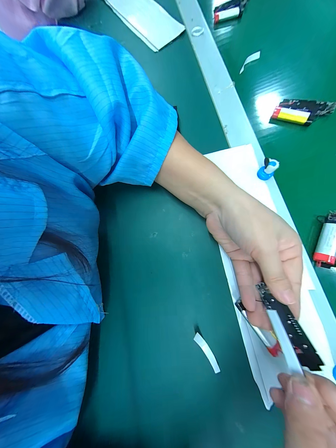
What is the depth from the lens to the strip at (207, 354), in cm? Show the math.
Edge pixels: (195, 334), (220, 372)
True span parallel to the image plane ≈ 5.1 cm
Span in the image = √((220 - 195)² + (372 - 334)²) = 45 px
Focal length ≈ 150 px
Distance from the camera = focal length · true span / span in the image = 150 · 5.1 / 45 = 17.0 cm
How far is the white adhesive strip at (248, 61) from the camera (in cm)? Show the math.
Edge pixels: (239, 71), (260, 53)
True span parallel to the image plane ≈ 4.8 cm
Span in the image = √((260 - 239)² + (71 - 53)²) = 28 px
Distance from the camera = focal length · true span / span in the image = 150 · 4.8 / 28 = 25.7 cm
